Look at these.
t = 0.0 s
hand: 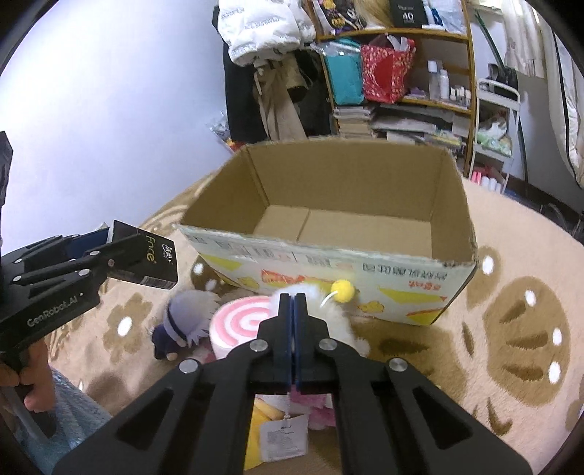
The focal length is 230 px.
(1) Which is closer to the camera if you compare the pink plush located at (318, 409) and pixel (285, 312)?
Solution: Pixel (285, 312)
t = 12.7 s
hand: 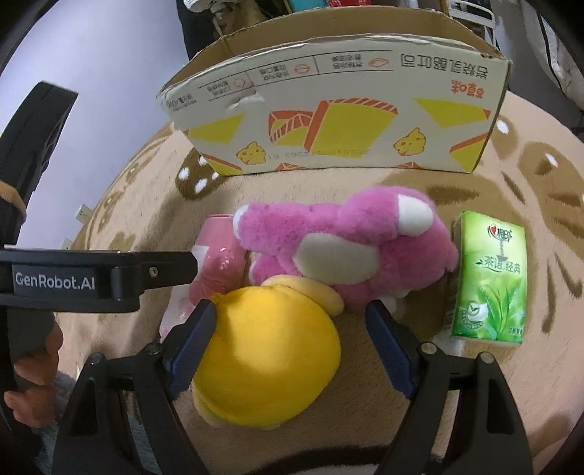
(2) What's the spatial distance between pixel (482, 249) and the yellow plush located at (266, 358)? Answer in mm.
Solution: 127 mm
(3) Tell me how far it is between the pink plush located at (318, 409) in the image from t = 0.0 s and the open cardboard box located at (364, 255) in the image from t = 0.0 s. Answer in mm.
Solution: 117 mm
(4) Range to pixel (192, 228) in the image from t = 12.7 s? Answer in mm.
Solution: 199 mm
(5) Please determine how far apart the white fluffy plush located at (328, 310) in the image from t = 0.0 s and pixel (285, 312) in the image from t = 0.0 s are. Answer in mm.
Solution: 46 mm
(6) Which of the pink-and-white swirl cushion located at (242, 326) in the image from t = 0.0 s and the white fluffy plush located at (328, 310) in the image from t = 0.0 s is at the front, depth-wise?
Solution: The white fluffy plush
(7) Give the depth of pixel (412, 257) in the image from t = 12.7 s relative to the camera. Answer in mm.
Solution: 92 mm
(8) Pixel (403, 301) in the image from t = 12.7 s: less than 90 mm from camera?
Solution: No
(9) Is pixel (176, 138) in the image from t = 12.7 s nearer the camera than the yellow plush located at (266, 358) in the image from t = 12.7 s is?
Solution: No
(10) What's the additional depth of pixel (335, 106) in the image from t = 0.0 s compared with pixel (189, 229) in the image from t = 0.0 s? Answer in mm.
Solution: 752 mm
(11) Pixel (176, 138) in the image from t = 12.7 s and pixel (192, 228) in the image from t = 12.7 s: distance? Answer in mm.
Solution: 216 mm
